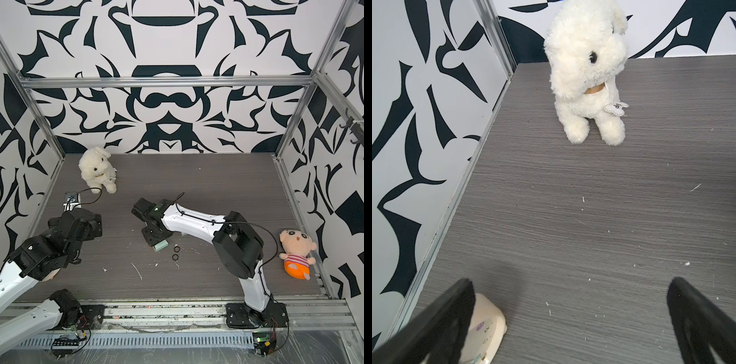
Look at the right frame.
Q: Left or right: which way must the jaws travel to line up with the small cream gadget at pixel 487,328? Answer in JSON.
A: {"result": "left"}
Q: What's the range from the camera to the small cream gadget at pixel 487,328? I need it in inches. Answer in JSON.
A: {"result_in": 9.7}
